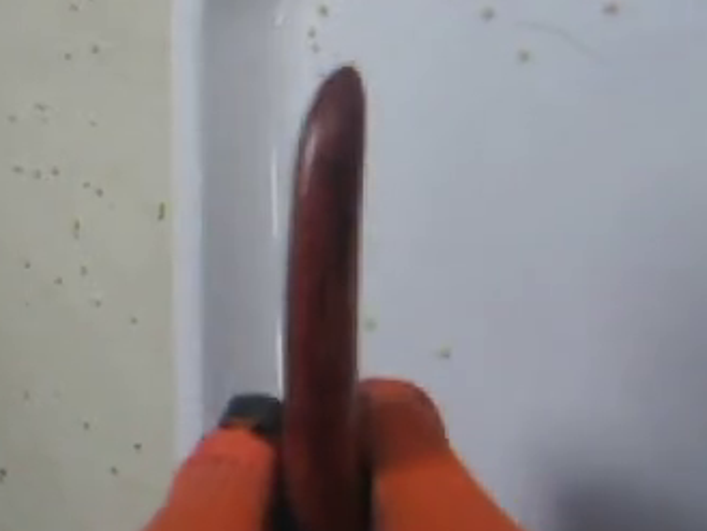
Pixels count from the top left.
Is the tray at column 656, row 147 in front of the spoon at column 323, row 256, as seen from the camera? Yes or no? No
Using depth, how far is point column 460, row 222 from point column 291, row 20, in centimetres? Around 5.1 cm.
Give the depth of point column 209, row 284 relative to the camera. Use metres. The camera is 0.202 m from point column 209, row 284.
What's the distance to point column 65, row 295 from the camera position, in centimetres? I'd estimate 25.2 cm.
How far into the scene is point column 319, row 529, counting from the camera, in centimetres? 9.0 cm.
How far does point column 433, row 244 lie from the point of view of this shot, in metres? 0.175 m or so.
